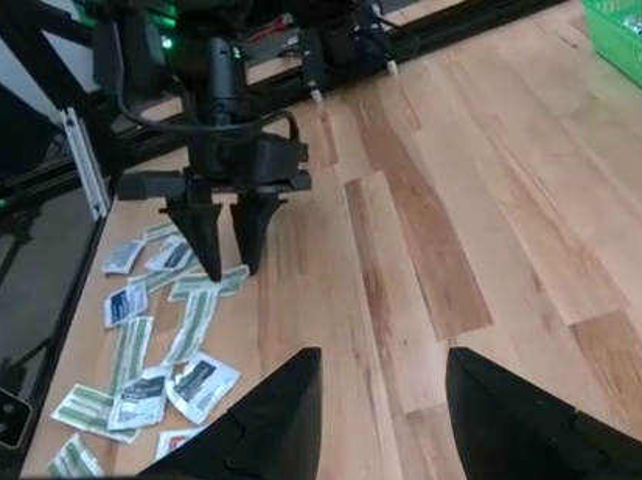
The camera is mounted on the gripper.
[request] Does going left move the gripper toward the green-and-white strip at <87, 404>? True or false?
[reply] True
[request] Gripper should avoid the green-and-white strip at <87, 404>. Up or down in the image?
[reply] up
[request] Determine whether a 0.37 metres forward translation of the gripper leaves the fingertips short of the point level with the green-and-white strip at <87, 404>. True or false?
[reply] False
